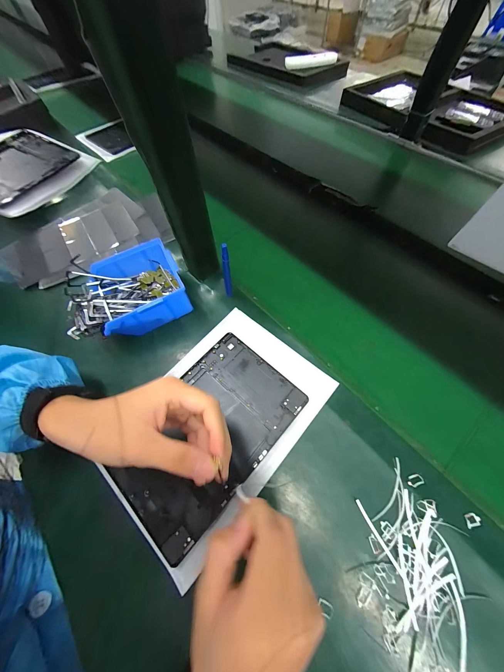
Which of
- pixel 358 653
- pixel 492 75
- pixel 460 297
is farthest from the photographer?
pixel 492 75

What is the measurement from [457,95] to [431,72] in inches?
12.64

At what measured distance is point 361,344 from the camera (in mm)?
357

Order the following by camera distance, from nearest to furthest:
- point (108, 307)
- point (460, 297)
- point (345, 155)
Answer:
point (108, 307) < point (460, 297) < point (345, 155)

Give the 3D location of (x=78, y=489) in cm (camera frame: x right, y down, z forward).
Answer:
(-23.4, 20.8, 30.9)

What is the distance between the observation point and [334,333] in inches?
14.29

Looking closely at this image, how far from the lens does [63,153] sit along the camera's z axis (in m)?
0.555

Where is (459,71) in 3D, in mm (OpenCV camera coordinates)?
(1350, -1718, 1484)

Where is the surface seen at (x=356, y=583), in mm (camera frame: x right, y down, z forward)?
(105, 251, 231)

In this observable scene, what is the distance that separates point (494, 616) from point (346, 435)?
19.2 centimetres

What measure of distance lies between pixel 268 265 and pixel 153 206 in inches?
11.55

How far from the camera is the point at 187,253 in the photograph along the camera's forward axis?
387mm

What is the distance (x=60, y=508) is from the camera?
0.292 m

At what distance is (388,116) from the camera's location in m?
0.654

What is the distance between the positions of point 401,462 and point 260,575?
216mm

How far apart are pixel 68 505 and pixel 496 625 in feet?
1.569

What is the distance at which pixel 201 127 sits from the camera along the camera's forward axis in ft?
2.339

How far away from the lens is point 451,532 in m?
0.241

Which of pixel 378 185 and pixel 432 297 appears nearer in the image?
pixel 432 297

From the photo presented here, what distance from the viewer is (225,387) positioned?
0.325 meters

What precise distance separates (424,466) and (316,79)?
1257 mm

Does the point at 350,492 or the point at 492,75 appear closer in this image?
the point at 350,492
